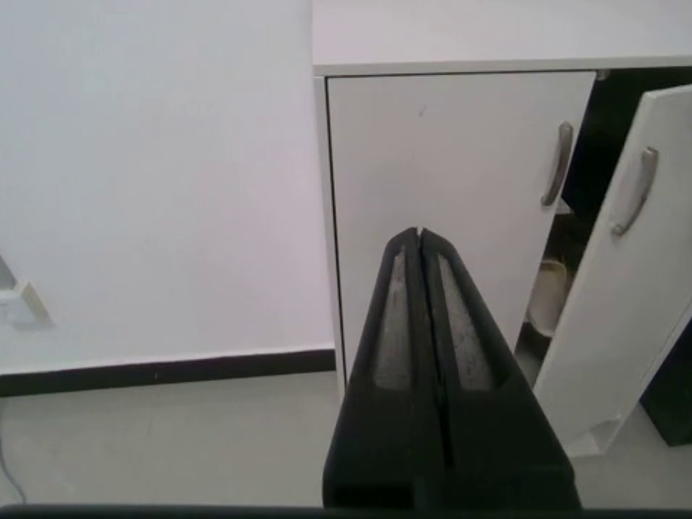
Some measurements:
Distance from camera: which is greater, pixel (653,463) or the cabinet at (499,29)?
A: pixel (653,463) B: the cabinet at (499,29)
A

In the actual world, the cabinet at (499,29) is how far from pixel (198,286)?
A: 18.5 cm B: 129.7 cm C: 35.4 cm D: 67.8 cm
D

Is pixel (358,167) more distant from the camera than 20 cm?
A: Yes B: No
A

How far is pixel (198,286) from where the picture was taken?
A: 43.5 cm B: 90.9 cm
B

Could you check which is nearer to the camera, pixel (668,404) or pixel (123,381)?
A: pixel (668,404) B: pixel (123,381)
A

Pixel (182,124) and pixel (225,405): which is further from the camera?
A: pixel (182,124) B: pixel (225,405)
B

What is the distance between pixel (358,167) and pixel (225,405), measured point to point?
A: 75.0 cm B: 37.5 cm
A

